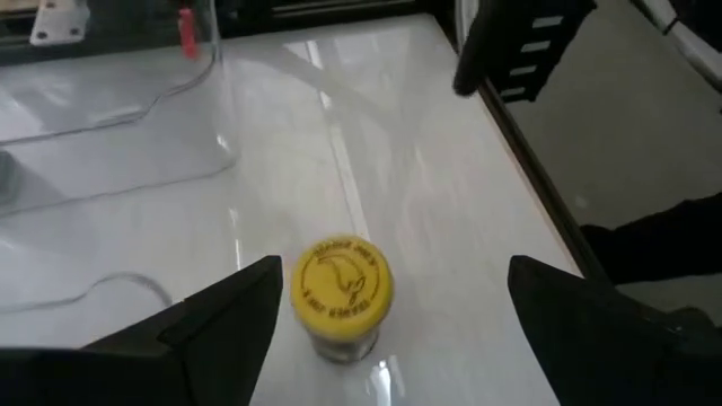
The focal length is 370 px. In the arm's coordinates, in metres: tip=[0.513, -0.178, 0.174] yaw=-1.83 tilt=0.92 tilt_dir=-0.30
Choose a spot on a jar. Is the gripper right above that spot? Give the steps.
Jar: pixel (342, 287)
Where the gripper would land: (379, 326)
Gap right in the picture ≈ -0.018 m
Gap up in the picture ≈ 0.016 m
Picture right, in the arm's axes = (cos(yaw), sin(yaw)) = (cos(-1.83), sin(-1.83)) = (-0.256, -0.967)
Picture up, in the arm's axes = (-sin(yaw), cos(yaw)) = (0.967, -0.256)
Move = gap right × picture right + gap up × picture up = -0.018 × (-0.256, -0.967) + 0.016 × (0.967, -0.256) = (0.020, 0.013) m
Goal = tip + move = (0.513, -0.178) + (0.020, 0.013) = (0.533, -0.165) m
Length of the move = √(0.020² + 0.013²) = 0.024 m
Lined up (within 0.02 m)? 0.024 ≥ 0.02, so no
